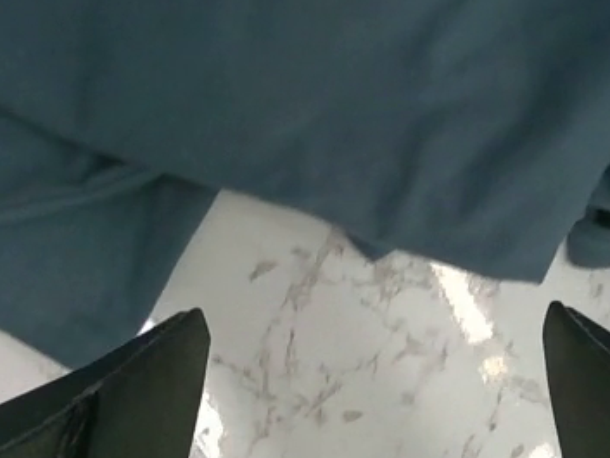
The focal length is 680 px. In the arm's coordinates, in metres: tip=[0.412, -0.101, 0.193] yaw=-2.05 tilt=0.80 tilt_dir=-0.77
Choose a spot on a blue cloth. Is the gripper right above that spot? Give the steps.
Blue cloth: at (336, 45)
Spot straight below the gripper: (269, 232)
Error right in the image: about 0.029 m
Error up in the image: about 0.085 m
Image right, in the arm's axes = (cos(yaw), sin(yaw)) = (cos(-2.05), sin(-2.05)) = (-0.461, -0.887)
Image up, in the arm's axes = (-sin(yaw), cos(yaw)) = (0.887, -0.461)
Move = error right * image right + error up * image up = 0.029 * (-0.461, -0.887) + 0.085 * (0.887, -0.461) = (0.062, -0.065) m
New position = tip + move = (0.412, -0.101) + (0.062, -0.065) = (0.474, -0.166) m
Distance to move = sqrt(0.062^2 + (-0.065)^2) = 0.090 m
Lined up (within 0.02 m)? 0.090 >= 0.02, so no
